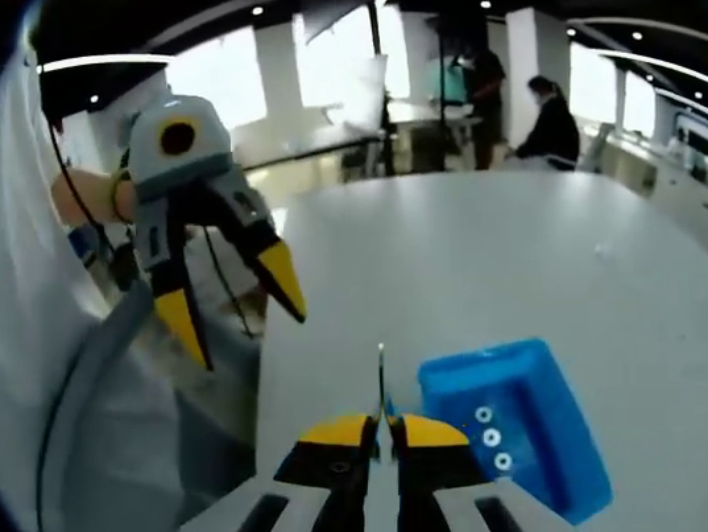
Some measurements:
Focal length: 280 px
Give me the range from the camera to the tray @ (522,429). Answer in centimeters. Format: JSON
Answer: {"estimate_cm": 18.8}
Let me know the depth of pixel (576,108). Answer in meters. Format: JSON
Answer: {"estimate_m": 2.709}
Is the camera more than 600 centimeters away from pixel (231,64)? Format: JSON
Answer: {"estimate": false}
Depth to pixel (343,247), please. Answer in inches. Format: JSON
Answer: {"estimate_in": 18.8}
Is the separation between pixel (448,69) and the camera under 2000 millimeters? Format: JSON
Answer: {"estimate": true}
